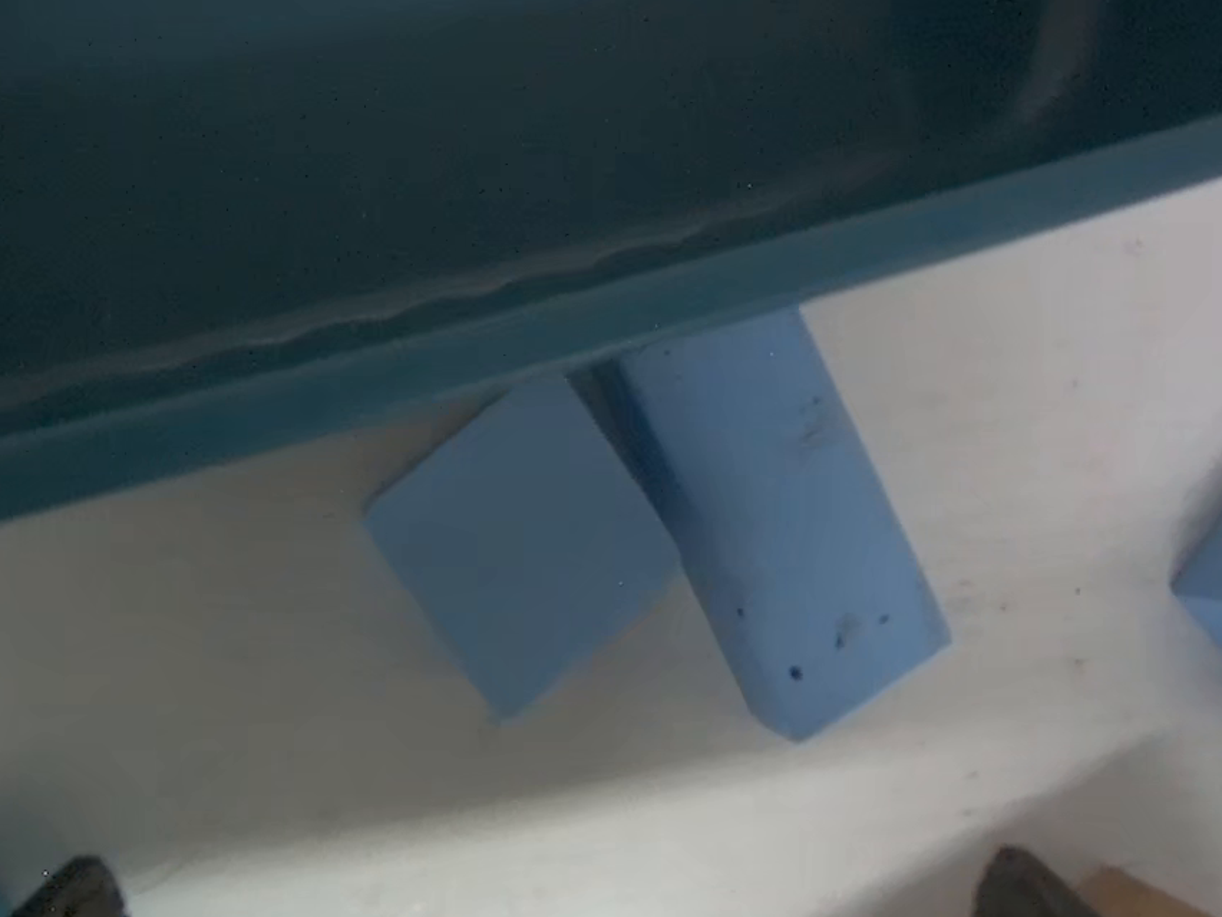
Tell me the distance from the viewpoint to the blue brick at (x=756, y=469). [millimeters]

I'd estimate 138 mm.

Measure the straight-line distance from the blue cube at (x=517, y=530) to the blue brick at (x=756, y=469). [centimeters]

Looks like 3.9 cm.

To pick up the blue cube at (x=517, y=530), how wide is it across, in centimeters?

Roughly 2.9 cm.

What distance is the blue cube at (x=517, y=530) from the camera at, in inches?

That's 4.7 in.

